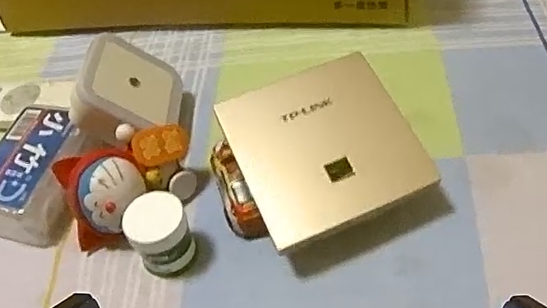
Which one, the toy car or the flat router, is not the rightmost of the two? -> the toy car
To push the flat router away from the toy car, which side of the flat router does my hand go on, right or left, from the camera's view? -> left
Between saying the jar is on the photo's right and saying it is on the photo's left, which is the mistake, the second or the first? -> the first
